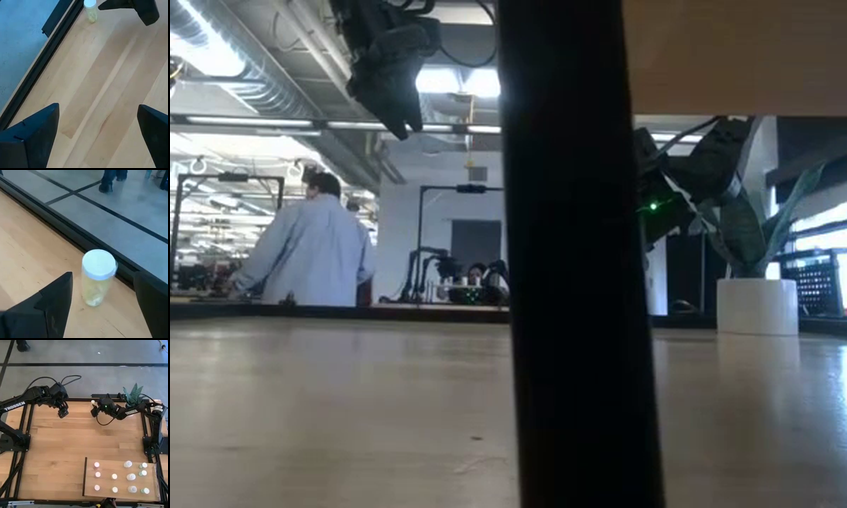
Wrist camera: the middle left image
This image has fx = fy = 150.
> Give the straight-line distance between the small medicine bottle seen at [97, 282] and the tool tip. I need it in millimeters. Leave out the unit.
13
